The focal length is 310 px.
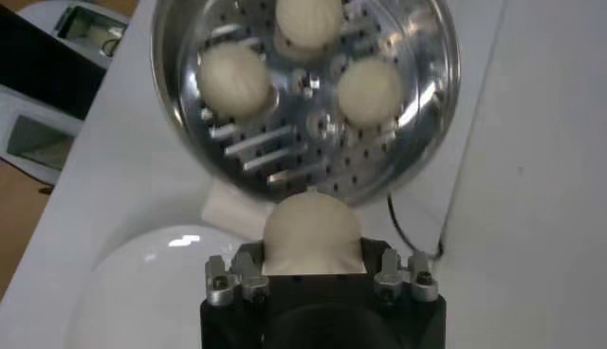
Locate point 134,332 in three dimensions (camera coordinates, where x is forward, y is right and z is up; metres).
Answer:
(0.445, -0.247, -0.219)

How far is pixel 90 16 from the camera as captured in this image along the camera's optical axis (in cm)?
101.6

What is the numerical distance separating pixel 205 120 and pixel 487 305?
0.424 m

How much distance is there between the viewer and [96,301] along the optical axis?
42.9 centimetres

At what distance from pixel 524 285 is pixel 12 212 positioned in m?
1.477

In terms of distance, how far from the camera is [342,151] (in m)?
0.358

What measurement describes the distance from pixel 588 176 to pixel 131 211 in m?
0.597

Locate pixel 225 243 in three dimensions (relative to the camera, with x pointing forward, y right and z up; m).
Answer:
(0.458, -0.118, -0.092)

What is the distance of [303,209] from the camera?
0.754 ft

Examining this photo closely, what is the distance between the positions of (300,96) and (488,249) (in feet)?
1.113

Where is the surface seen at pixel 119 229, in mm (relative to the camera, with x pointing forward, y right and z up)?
(460, -275, -74)

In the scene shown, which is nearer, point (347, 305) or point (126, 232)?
point (347, 305)

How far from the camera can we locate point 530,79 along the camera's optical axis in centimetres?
54.5

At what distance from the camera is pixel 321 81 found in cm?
36.2

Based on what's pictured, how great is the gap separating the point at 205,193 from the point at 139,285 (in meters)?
0.160

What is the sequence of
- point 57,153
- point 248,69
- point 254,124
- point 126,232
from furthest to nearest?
point 57,153 > point 126,232 > point 254,124 > point 248,69

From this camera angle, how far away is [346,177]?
35.3 centimetres

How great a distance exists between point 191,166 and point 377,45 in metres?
0.317

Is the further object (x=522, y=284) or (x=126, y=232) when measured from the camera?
(x=126, y=232)

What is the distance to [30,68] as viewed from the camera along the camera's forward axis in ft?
2.487

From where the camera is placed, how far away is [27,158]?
0.946m

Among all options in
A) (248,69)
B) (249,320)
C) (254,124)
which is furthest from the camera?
(254,124)

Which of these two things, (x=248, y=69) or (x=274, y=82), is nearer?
(x=248, y=69)
